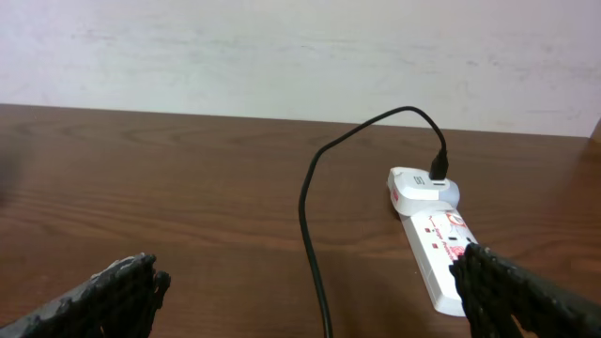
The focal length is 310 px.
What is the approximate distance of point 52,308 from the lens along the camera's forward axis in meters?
0.066

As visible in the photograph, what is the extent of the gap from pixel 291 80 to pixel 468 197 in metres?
0.357

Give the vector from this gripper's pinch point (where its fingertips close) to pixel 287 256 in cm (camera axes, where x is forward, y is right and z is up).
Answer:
(21.8, -1.0, -5.7)

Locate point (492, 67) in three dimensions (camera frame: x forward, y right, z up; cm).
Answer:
(54.7, 35.3, 18.2)

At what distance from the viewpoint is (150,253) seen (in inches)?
12.17

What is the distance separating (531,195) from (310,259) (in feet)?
1.107

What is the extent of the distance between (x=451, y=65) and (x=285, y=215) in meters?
0.422

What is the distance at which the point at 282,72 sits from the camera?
56.8 centimetres

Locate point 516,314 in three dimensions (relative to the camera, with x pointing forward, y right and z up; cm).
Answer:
(6.9, 5.0, -3.3)

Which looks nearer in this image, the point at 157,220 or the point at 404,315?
the point at 404,315

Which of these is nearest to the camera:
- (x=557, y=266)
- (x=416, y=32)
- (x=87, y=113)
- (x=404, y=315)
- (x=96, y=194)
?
(x=404, y=315)

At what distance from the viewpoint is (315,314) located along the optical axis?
258 mm

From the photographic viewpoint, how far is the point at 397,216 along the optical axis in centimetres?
37.3

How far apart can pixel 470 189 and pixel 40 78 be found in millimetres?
797

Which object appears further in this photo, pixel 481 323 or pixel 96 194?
pixel 96 194

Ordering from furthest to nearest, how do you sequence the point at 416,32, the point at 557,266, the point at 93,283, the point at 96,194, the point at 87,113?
the point at 87,113
the point at 416,32
the point at 96,194
the point at 557,266
the point at 93,283

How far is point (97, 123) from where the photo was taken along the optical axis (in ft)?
1.856

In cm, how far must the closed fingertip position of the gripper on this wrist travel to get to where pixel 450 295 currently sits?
21.9

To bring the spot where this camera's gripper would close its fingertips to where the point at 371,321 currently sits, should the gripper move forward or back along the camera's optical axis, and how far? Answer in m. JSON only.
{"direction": "forward", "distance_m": 0.160}

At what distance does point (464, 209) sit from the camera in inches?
15.28

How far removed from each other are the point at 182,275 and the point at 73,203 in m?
0.195

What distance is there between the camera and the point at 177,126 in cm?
56.7

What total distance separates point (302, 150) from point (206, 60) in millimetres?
252

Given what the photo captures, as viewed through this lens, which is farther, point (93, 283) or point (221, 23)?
point (221, 23)

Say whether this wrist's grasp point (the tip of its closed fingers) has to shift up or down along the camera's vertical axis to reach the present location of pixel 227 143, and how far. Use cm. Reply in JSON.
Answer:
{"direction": "up", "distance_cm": 7.6}

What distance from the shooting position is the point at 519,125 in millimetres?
602

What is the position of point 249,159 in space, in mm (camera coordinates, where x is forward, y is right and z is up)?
(477, -76, 13)
